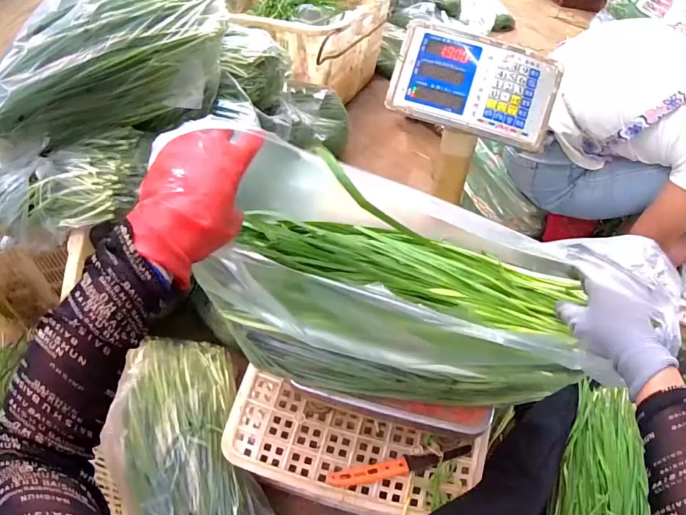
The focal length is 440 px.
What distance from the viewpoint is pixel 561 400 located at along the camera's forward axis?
647mm

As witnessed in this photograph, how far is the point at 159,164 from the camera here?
0.328 meters

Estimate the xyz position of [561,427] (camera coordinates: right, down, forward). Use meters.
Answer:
(0.341, 0.274, 0.603)

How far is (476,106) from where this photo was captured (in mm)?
583

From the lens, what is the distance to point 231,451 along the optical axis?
23.50 inches

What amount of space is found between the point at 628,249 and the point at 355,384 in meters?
0.363

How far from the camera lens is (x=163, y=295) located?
286mm

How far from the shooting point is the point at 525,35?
5.505 ft

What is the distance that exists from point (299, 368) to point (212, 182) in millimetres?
308

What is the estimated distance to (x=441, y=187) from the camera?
749 millimetres

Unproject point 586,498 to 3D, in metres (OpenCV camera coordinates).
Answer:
(0.374, 0.392, 0.548)

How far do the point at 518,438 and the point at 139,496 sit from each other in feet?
1.996

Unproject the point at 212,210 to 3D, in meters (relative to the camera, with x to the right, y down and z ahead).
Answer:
(-0.097, -0.035, 0.313)

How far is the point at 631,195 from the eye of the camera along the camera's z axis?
2.350 feet

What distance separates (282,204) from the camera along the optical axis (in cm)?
89.0
